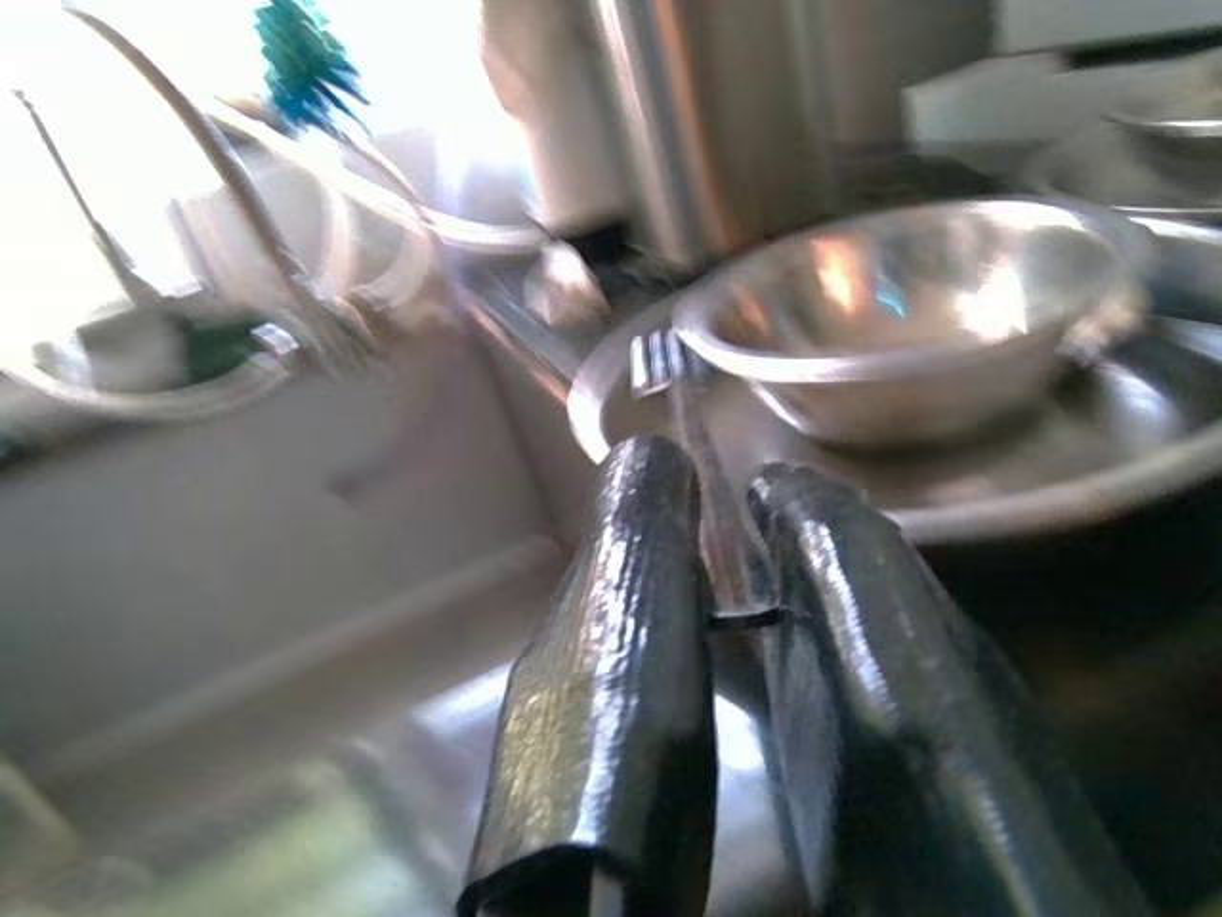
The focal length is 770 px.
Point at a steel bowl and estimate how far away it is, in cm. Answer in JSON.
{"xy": [917, 316], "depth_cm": 24.4}
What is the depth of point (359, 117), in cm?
42.7
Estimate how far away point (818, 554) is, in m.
0.073
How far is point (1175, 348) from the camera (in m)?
0.203
